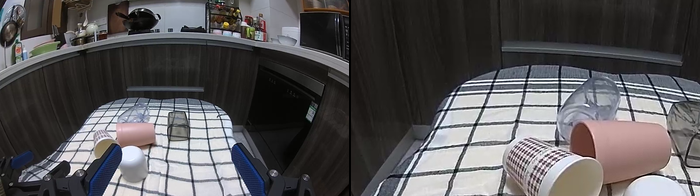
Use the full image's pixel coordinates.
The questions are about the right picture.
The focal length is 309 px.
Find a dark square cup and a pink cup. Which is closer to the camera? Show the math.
Dark square cup: pixel (699, 132), depth ≈ 34.1 cm
Pink cup: pixel (621, 150), depth ≈ 31.0 cm
Comparison: 31.0 < 34.1
Answer: pink cup
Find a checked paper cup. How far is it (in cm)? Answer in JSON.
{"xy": [554, 180], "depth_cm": 25.9}
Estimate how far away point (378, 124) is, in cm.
92.9
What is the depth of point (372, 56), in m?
0.84
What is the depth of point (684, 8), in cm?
78.5
